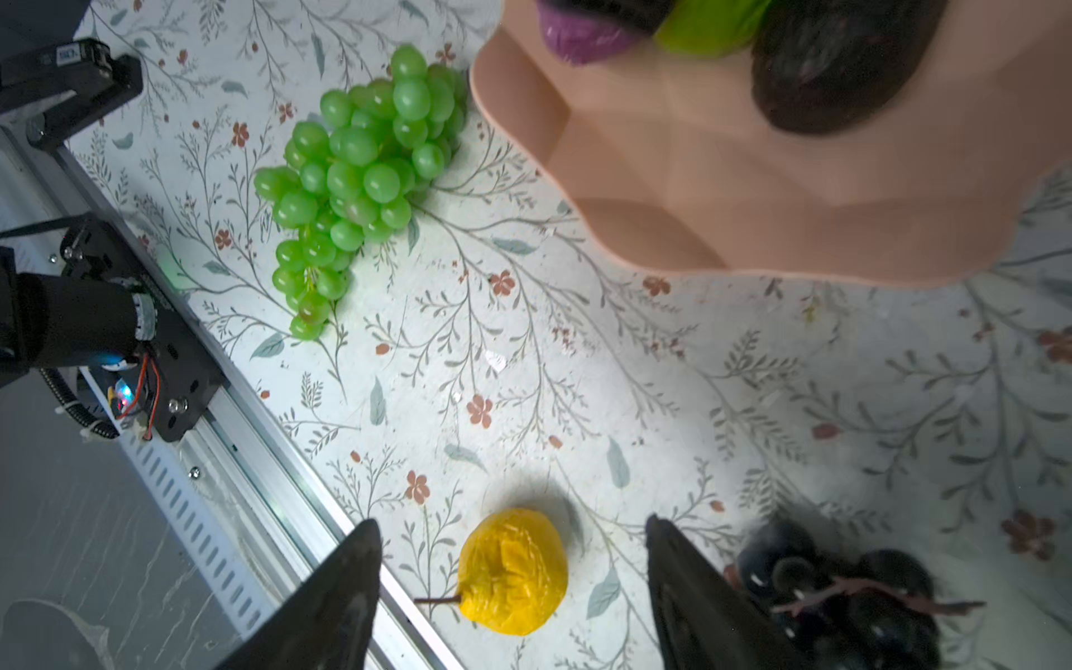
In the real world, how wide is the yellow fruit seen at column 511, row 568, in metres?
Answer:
0.053
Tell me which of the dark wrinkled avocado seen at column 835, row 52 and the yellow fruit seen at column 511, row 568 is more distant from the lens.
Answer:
yellow fruit
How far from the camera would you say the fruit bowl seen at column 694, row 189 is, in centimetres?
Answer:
18.2
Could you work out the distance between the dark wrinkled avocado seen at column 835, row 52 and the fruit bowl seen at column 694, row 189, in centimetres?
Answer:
6.3
